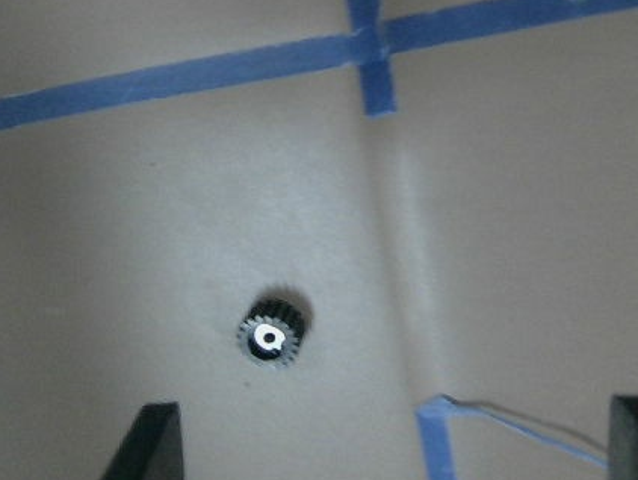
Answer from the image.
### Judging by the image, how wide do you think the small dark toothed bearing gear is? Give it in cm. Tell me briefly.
The breadth of the small dark toothed bearing gear is about 2 centimeters.

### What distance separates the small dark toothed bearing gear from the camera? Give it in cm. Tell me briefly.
The distance between the lens and the small dark toothed bearing gear is 23 centimeters.

